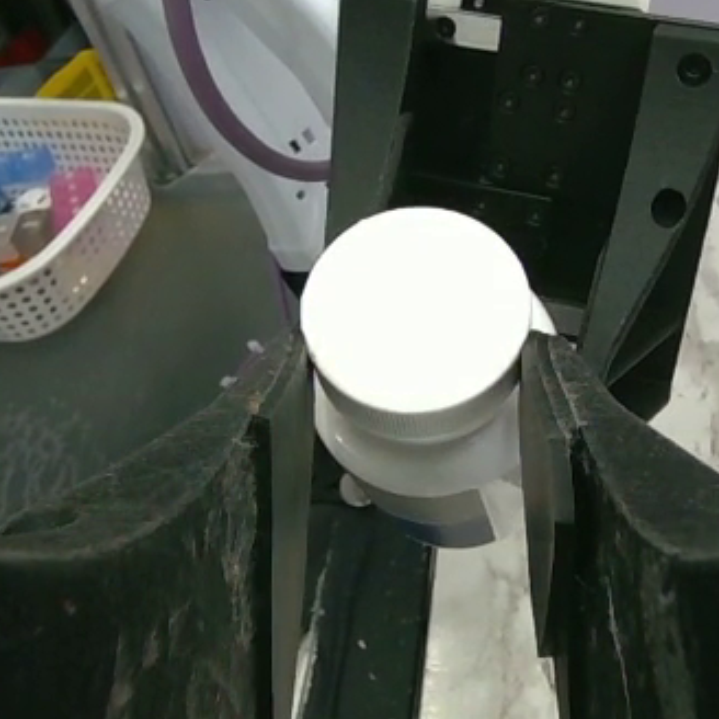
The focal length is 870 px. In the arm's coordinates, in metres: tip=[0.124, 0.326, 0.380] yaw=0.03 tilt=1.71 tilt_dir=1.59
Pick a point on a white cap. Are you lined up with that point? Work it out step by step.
White cap: at (417, 301)
Spot straight below the gripper: (422, 346)
Error right in the image ≈ 0.000 m
Error up in the image ≈ 0.001 m
Image right, in the arm's axes = (cos(yaw), sin(yaw)) = (cos(0.03), sin(0.03)) = (1.000, 0.030)
Image up, in the arm's axes = (-sin(yaw), cos(yaw)) = (-0.030, 1.000)
Move = error right × image right + error up × image up = 0.000 × (1.000, 0.030) + 0.001 × (-0.030, 1.000) = (0.000, 0.001) m
Goal = tip + move = (0.124, 0.326) + (0.000, 0.001) = (0.124, 0.327) m
Length of the move = √(0.000² + 0.001²) = 0.001 m
Lined up (within 0.02 m)? 0.001 < 0.02, so yes
